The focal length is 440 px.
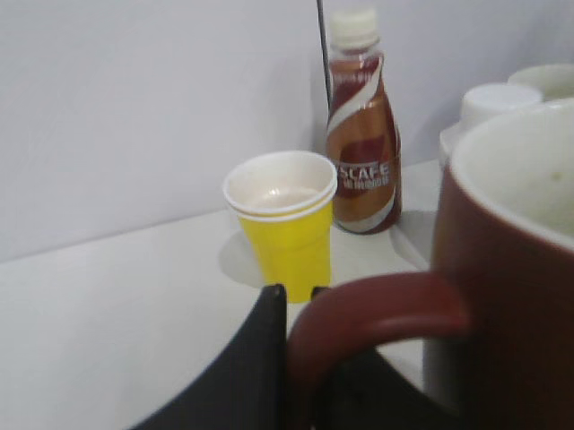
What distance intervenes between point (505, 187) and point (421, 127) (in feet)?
1.099

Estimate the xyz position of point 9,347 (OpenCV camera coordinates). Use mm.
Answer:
(-188, 100, 302)

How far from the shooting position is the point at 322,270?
0.293 m

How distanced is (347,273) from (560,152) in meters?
0.224

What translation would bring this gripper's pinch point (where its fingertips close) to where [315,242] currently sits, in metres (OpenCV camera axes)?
(0.015, -0.006, 0.151)

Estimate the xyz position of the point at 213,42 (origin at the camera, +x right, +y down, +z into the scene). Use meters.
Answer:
(-0.056, -0.120, 0.337)

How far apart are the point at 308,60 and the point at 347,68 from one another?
75 mm

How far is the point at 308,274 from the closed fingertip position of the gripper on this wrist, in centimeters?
16.6

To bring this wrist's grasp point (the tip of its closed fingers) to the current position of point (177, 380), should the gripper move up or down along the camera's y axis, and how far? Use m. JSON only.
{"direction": "down", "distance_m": 0.073}

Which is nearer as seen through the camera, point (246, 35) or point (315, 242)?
point (315, 242)

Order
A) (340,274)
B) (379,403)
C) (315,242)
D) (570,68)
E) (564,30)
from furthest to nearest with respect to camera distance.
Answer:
(564,30)
(570,68)
(340,274)
(315,242)
(379,403)

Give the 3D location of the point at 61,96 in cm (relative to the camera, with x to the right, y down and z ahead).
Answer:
(-16.8, -7.7, 33.1)

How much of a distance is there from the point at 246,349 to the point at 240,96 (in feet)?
0.989

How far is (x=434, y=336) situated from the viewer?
0.072 m

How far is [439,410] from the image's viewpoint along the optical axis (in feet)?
0.215

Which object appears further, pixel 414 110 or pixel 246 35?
pixel 414 110

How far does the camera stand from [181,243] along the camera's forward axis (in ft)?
1.224

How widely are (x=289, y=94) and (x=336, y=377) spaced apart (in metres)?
0.318

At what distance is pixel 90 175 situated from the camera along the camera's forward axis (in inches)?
14.42

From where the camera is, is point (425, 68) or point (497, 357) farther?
point (425, 68)

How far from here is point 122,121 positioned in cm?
35.0

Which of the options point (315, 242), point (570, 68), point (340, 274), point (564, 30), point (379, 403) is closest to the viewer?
point (379, 403)

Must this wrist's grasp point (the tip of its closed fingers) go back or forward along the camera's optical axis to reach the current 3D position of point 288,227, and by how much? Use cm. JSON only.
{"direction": "forward", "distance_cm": 13.3}

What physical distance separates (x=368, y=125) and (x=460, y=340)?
242mm

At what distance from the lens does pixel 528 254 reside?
0.060m

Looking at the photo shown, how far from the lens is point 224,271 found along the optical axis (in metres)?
0.334

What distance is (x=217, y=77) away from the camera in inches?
13.79
